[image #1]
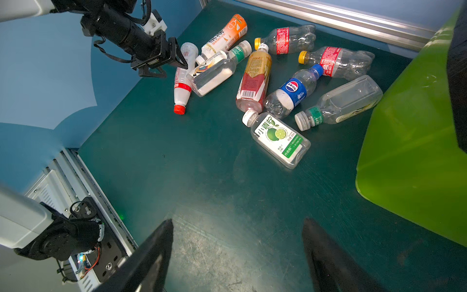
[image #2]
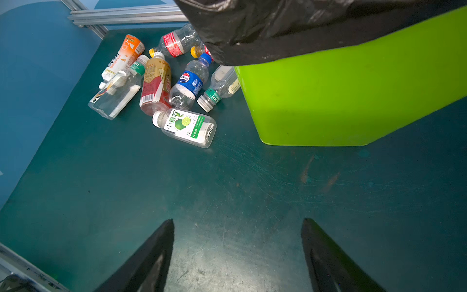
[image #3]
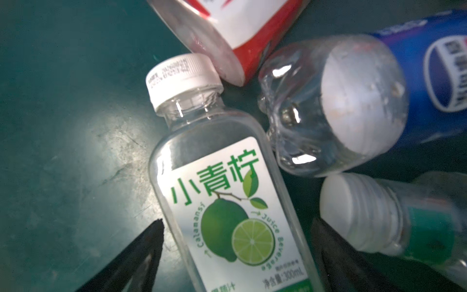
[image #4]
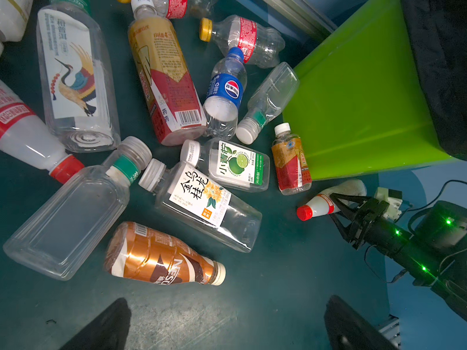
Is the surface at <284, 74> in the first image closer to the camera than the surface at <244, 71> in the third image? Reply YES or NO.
NO
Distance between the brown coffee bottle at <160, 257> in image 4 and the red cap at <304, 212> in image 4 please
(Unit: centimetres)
30.4
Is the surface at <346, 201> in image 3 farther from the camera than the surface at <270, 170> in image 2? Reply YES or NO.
NO
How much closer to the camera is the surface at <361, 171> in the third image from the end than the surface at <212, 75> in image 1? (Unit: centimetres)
14.2
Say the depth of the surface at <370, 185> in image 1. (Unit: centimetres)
28.2
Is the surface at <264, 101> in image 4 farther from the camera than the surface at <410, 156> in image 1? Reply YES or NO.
YES
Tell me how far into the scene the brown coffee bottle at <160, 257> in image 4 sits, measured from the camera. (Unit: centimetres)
21.8
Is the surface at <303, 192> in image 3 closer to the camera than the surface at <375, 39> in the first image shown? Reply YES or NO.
YES
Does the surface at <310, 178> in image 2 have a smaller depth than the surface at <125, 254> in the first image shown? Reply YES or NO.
YES
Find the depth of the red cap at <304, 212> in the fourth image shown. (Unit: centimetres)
41.3
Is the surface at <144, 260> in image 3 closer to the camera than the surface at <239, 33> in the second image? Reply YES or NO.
YES
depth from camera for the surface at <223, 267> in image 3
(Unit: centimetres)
8.2
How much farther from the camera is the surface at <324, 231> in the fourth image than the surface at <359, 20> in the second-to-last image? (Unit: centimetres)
37.4
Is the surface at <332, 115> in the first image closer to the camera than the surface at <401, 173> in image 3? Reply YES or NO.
NO
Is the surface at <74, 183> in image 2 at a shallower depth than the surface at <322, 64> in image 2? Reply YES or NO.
NO
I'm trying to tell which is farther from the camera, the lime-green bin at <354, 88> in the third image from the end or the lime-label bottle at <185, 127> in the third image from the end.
lime-label bottle
